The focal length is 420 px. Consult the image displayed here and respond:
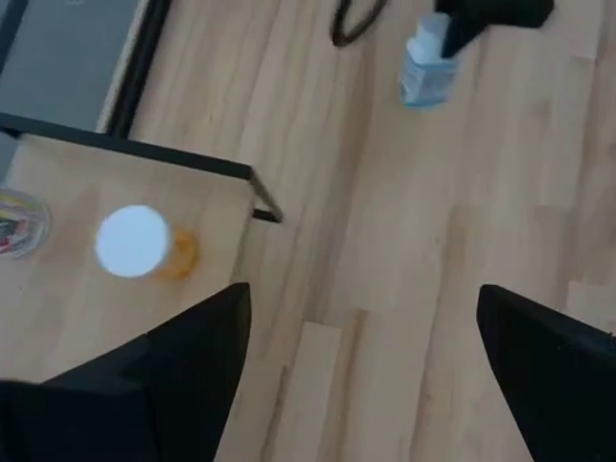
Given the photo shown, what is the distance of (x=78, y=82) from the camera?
56.99 inches

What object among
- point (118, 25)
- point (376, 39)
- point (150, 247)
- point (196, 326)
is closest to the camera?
point (196, 326)

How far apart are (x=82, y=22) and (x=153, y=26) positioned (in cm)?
123.5

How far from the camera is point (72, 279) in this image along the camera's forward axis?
1.066 ft

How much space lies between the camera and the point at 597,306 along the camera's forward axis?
429 mm

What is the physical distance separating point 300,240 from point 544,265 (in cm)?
27.2

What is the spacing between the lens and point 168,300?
31.7cm

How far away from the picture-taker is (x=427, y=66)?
1.264 feet

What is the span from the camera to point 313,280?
1.505 feet

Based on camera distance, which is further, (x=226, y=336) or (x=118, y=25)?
(x=118, y=25)

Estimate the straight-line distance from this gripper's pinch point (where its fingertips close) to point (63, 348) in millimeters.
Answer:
295

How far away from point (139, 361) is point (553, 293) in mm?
475

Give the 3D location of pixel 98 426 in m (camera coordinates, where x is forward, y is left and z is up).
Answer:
(0.047, 0.023, -0.022)

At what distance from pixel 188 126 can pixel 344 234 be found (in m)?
0.226

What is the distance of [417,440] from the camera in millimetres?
421

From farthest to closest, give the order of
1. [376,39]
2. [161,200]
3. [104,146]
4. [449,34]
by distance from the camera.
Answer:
[376,39], [449,34], [161,200], [104,146]

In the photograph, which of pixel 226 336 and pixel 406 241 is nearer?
pixel 226 336

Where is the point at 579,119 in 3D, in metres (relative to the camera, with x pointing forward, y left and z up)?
(0.466, -0.319, 0.131)

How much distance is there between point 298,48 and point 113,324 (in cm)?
37.5

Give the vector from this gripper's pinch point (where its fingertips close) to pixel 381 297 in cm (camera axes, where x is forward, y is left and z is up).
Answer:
(34.1, -6.4, -5.2)

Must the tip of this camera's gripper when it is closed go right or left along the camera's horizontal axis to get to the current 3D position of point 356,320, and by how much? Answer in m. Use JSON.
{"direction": "right", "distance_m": 0.035}

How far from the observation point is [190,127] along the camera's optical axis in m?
0.502

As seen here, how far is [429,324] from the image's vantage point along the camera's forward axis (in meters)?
0.440

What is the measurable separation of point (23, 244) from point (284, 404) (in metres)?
0.280

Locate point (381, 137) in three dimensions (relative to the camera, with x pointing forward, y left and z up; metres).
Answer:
(0.481, -0.087, 0.108)

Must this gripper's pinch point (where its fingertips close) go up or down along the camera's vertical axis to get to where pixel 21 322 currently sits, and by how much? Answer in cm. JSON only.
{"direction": "down", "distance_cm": 4.9}

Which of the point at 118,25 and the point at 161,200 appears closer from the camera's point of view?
the point at 161,200
